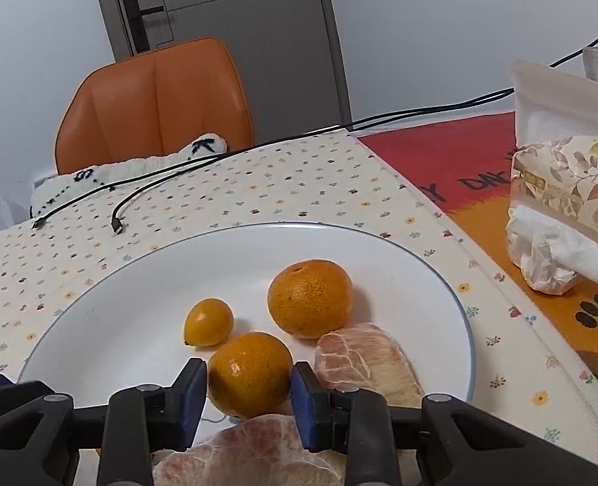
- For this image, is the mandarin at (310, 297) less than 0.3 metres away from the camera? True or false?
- True
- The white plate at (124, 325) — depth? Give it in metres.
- 0.224 metres
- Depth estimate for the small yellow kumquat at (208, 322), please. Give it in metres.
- 0.212 metres
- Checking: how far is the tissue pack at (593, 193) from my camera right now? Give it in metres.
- 0.227 metres
